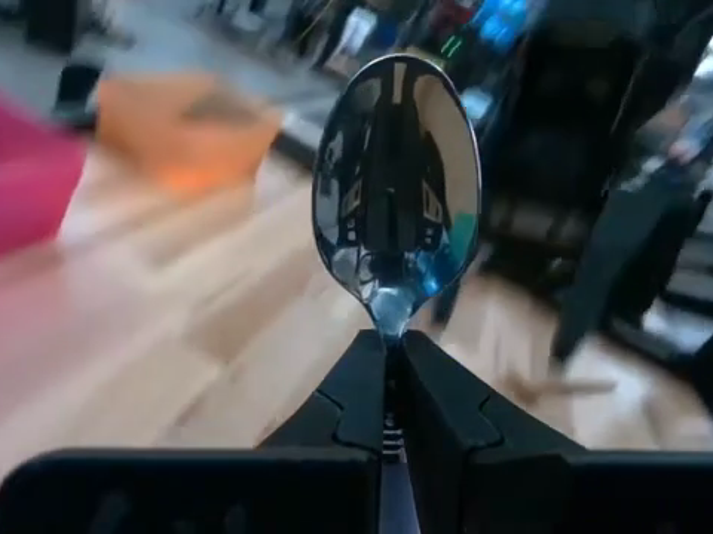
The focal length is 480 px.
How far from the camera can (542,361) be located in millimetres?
493

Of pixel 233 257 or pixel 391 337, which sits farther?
pixel 233 257

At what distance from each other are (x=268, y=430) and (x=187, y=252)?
0.177 m

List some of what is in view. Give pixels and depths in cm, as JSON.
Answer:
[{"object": "spoon", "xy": [394, 175], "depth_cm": 10.3}]

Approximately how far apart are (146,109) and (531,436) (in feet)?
1.506

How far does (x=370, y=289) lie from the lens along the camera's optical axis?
106 mm

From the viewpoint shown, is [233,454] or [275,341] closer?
[233,454]

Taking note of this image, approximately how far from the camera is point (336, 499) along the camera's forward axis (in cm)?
3.5

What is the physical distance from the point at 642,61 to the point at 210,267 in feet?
1.036

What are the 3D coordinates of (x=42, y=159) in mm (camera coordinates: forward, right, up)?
(331, -220, 75)

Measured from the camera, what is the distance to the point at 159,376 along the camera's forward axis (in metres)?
0.280

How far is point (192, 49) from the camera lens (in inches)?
168.34

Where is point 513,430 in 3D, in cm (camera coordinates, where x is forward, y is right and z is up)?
(6.2, 2.0, -2.1)

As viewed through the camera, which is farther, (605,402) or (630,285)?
(605,402)

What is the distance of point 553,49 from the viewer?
0.192 meters

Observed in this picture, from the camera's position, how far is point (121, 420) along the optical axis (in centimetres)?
24.7

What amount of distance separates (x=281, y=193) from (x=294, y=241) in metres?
0.100

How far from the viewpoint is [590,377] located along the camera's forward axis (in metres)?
0.505
